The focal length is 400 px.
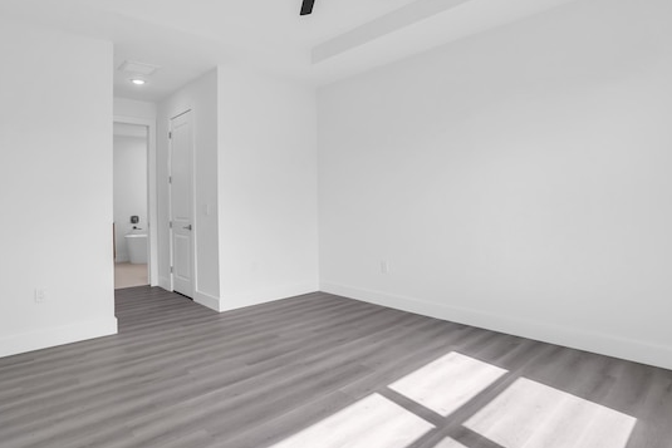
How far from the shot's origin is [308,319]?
13.4 feet

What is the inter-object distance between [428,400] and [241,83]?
3.80 m

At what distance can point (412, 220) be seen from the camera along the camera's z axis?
4.28 meters

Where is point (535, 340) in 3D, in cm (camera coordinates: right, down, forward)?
(166, 97, 335)

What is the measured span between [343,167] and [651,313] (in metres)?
3.33

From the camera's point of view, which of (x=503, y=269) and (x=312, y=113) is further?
(x=312, y=113)

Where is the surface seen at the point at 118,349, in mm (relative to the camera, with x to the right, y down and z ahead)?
(-1775, 1022, 3276)

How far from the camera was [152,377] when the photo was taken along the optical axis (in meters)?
2.74

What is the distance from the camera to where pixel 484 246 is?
3.68 metres

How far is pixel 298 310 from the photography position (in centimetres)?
442

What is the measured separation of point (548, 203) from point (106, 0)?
3.83m

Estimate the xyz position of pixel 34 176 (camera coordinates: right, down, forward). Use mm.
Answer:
(-2477, -395, 3248)

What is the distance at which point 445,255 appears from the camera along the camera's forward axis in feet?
13.1

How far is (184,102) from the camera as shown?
5.02 meters

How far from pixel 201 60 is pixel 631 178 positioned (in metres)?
4.03

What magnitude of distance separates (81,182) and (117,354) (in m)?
1.51

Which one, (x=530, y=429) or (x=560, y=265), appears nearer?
(x=530, y=429)

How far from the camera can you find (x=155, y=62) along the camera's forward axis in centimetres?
413

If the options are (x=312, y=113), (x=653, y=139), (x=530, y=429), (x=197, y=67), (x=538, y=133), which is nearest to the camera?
(x=530, y=429)

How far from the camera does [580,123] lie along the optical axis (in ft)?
9.96

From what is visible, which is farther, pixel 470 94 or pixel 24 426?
pixel 470 94

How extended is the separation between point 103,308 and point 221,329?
107cm

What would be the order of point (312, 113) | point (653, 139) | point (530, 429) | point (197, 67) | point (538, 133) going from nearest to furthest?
point (530, 429)
point (653, 139)
point (538, 133)
point (197, 67)
point (312, 113)
